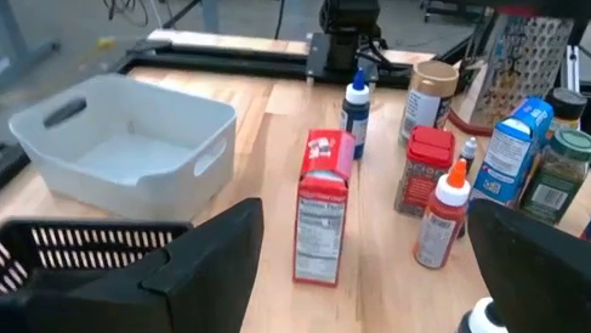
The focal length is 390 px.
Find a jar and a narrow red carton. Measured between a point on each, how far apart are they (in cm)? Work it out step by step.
Jar: at (570, 151), depth ~ 39.2 cm
Narrow red carton: at (328, 157), depth ~ 30.3 cm
Offset in the image plane ~ 24.3 cm
Depth offset = 39.2 - 30.3 = 8.9 cm
Total distance = sqrt(offset in the image plane**2 + depth offset**2) = sqrt(24.3**2 + 8.9**2) = 25.9 cm
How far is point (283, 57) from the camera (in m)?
0.725
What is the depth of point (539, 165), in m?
0.423
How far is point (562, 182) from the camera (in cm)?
40.7
